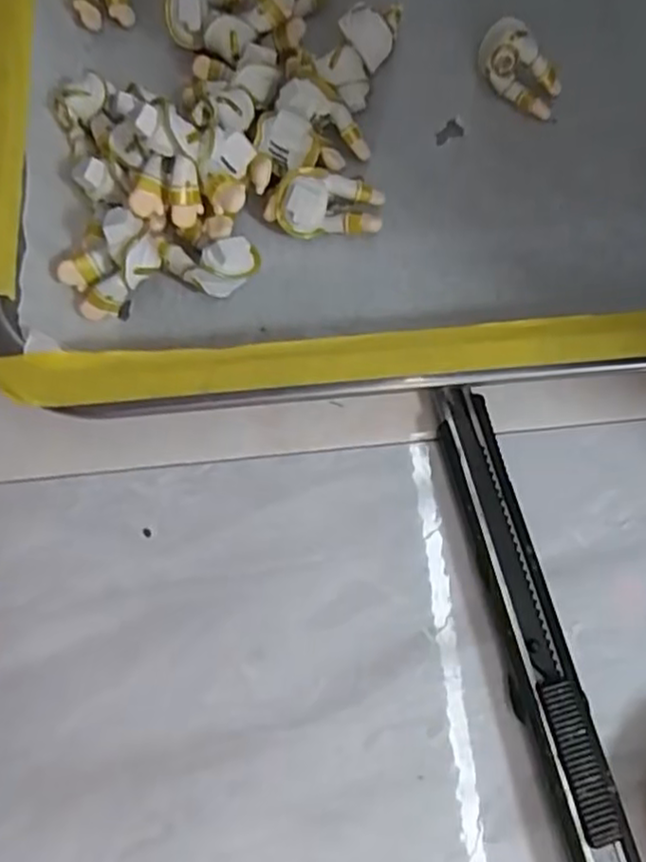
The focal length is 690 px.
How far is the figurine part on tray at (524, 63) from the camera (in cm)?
22.4
